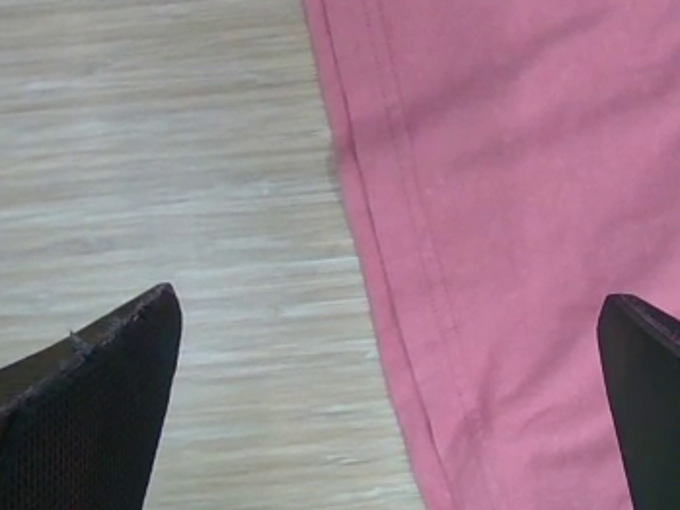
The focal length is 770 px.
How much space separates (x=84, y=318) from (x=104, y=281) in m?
0.02

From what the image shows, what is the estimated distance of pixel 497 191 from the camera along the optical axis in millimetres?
293

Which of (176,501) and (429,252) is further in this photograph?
(176,501)

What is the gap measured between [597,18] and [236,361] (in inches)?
7.70

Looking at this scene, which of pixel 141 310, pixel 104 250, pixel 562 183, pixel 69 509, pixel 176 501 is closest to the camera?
pixel 69 509

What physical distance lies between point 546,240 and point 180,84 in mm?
153

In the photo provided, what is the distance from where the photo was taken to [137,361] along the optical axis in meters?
0.13

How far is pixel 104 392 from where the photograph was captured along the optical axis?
114 mm

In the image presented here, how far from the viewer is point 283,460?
13.00 inches

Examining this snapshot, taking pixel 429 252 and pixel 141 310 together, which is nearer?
pixel 141 310

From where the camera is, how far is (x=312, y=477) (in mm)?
331

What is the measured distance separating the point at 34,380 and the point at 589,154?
0.24 metres

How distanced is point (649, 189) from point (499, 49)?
81 millimetres

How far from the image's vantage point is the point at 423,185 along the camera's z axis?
0.964 ft

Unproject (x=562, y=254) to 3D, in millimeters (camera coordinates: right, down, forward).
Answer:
(88, 0, 298)

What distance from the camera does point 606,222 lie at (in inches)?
11.53

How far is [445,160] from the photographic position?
0.953 ft

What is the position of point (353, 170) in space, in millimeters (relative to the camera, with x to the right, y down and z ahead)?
(6, -33, 296)

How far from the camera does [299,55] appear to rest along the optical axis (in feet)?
0.94

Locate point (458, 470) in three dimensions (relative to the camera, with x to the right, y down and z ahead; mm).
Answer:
(51, 90, 324)

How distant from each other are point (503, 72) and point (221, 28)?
0.11m

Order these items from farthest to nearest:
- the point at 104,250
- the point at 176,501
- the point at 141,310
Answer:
the point at 176,501, the point at 104,250, the point at 141,310

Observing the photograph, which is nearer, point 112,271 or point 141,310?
point 141,310
